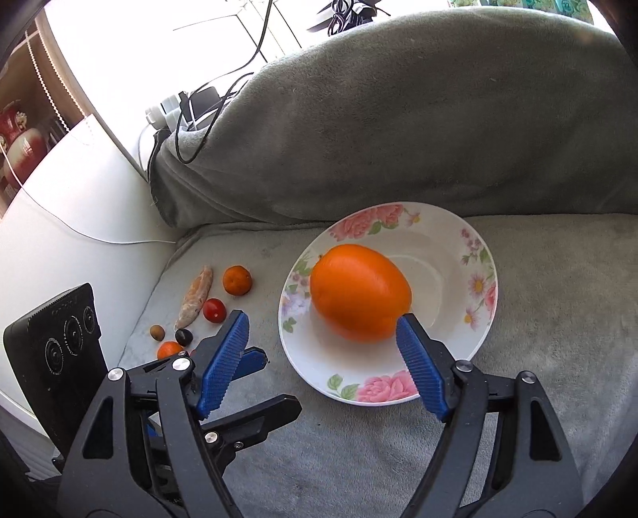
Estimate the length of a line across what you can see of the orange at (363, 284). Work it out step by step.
Actual size ≈ 6.4 cm
Endpoints: (335, 331), (382, 254)
Size in pixels = sqrt((382 - 335)^2 + (331 - 254)^2) = 90 px
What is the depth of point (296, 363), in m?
0.169
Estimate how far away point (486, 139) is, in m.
0.149
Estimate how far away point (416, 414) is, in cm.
13.1
